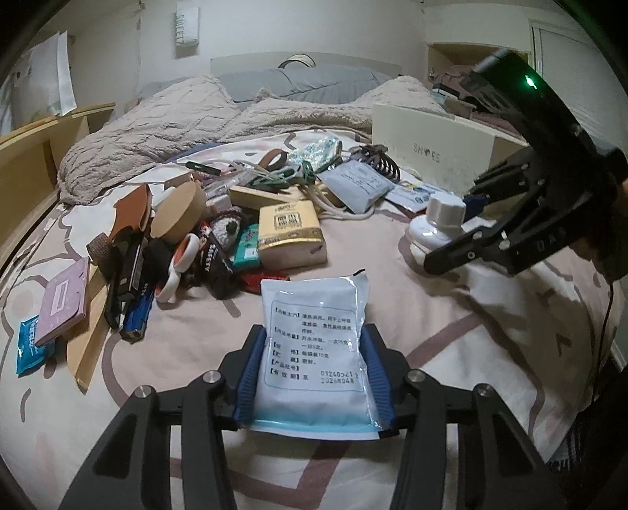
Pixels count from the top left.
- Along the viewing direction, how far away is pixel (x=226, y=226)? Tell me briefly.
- It's roughly 20.1 centimeters from the lens.
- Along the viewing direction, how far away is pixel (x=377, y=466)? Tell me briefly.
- It's roughly 7.8 centimeters from the lens.
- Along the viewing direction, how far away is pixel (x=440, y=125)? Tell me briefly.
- It's roughly 25.9 centimeters from the lens.
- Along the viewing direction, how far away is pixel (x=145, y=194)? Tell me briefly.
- It's roughly 20.1 centimeters from the lens.
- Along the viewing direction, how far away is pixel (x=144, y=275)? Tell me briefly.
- It's roughly 17.0 centimeters from the lens.
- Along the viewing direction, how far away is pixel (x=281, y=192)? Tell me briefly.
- It's roughly 25.5 centimeters from the lens.
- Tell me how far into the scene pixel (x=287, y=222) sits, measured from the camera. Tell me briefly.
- The camera is 19.7 centimeters from pixel (x=287, y=222).
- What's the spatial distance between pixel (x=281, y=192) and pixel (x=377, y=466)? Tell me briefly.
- The distance is about 25.5 centimeters.
